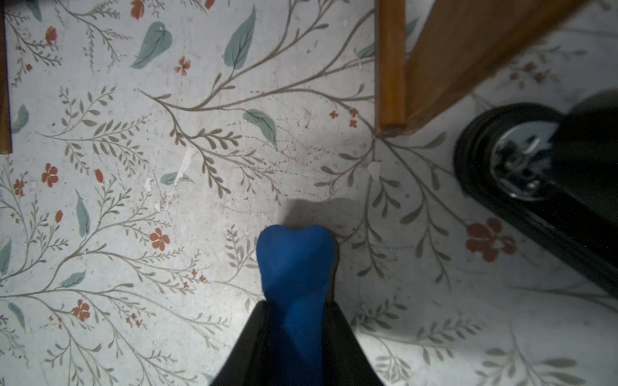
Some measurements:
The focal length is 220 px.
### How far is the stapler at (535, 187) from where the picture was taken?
0.083m

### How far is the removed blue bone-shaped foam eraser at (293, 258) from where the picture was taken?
0.094m

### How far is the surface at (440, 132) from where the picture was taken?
0.102m

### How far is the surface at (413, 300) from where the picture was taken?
0.108m

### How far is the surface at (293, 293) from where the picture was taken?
0.091m

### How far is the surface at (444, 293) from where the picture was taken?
0.105m

